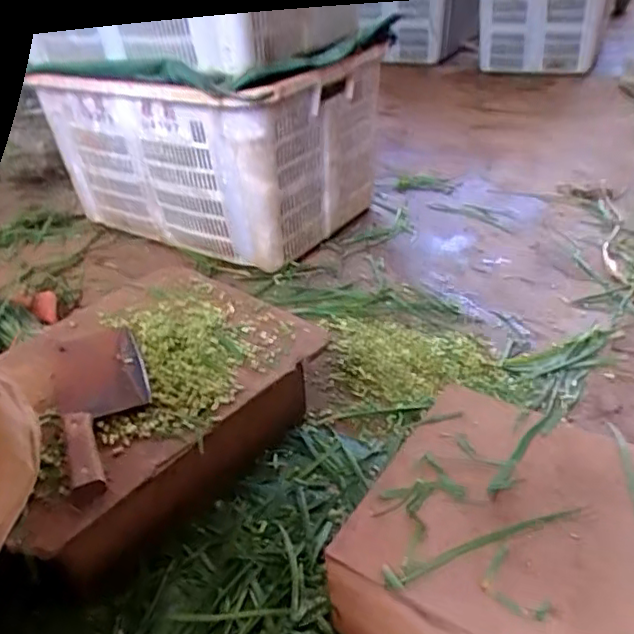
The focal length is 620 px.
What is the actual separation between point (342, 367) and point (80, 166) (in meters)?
0.85

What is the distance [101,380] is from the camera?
738 millimetres

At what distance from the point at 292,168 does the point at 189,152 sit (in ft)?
0.66

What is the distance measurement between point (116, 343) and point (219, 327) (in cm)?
13.4

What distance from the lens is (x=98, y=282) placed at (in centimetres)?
129.5

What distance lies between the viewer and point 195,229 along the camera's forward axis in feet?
4.25

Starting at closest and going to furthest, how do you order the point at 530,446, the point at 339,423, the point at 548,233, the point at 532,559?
the point at 532,559
the point at 530,446
the point at 339,423
the point at 548,233

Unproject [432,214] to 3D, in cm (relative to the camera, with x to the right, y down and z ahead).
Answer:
(27.0, -24.0, 144.9)

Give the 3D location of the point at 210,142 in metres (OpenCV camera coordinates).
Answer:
(-0.191, -0.313, 1.111)

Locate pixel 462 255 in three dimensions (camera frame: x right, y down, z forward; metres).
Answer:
(0.298, -0.126, 1.271)

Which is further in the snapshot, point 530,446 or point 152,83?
point 152,83

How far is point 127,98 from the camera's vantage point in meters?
1.20

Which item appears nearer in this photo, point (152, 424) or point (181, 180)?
point (152, 424)

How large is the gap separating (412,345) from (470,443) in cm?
34.0

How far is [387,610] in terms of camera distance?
534 millimetres

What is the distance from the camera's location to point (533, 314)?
1.03 metres

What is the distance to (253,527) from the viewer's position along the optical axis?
72.8 centimetres

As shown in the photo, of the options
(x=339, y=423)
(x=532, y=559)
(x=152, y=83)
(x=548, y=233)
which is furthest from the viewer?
(x=548, y=233)

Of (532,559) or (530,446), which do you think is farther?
(530,446)

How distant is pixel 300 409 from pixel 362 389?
104mm

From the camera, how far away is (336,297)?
1.16 m

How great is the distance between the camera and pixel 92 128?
4.320 ft

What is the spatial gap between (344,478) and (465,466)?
207 millimetres
